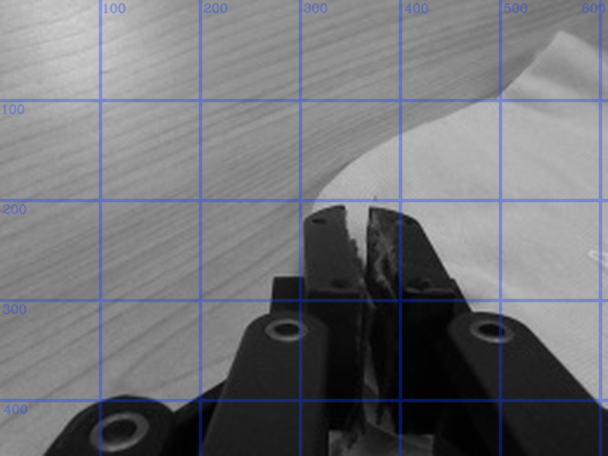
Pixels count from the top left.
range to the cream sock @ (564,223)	127 millimetres
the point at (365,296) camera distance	88 millimetres
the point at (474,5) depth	216 millimetres
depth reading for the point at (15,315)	114 millimetres
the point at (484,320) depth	75 millimetres
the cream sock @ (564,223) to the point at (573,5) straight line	150 millimetres
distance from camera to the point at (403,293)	77 millimetres
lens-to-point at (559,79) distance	174 millimetres
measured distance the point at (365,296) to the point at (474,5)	176 millimetres
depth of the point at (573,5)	227 millimetres
